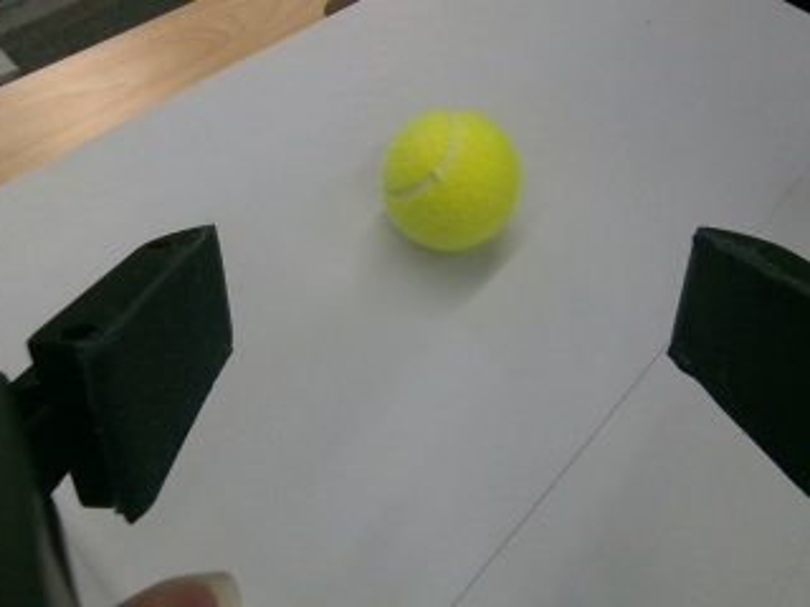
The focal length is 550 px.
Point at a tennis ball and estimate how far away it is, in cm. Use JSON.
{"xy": [451, 178], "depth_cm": 23.4}
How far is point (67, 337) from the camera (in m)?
0.067
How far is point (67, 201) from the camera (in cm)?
28.1
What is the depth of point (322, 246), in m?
0.278
